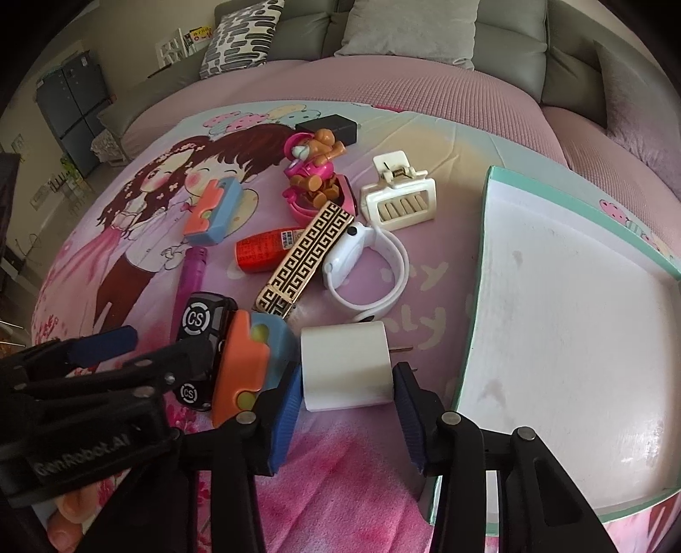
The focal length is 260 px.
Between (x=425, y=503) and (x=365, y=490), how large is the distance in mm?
32

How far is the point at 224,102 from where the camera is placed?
47.1 centimetres

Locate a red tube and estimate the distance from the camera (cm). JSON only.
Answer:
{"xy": [264, 251], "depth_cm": 16.3}

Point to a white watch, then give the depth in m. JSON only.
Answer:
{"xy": [365, 267], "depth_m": 0.169}

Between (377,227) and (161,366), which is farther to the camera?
(377,227)

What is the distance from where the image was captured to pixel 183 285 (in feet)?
0.55

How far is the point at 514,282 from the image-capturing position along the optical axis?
0.484ft

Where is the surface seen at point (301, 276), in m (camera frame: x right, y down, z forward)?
(-0.025, -0.014, 0.149)

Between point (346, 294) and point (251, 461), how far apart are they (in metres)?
0.12

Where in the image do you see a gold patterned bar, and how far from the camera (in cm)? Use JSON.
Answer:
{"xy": [307, 264], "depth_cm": 15.0}

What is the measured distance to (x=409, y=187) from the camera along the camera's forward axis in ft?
0.51

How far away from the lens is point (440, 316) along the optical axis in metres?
0.15

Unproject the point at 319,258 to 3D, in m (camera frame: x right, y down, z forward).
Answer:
(-0.015, -0.024, 0.151)

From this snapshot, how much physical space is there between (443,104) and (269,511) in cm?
51.0

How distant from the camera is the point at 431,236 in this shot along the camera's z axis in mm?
175

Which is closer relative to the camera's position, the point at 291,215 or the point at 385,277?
the point at 385,277

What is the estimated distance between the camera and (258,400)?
3.49 inches

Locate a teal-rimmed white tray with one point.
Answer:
[574,340]

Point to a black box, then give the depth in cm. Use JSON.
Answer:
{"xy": [329, 123], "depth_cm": 21.9}

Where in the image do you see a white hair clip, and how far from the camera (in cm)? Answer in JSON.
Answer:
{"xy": [400, 199], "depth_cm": 16.4}

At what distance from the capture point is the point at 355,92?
1.130 ft

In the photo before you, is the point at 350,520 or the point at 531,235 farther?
the point at 531,235

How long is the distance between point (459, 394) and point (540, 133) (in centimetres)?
46.7
